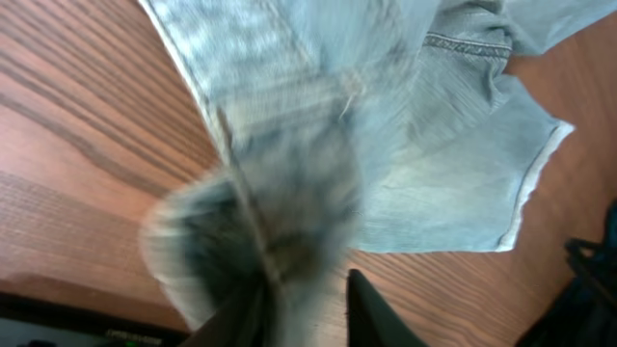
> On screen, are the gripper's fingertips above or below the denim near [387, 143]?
Below
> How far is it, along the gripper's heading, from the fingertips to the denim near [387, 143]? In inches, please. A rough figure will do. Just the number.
9
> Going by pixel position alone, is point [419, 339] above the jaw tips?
No
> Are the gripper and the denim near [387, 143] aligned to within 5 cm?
No
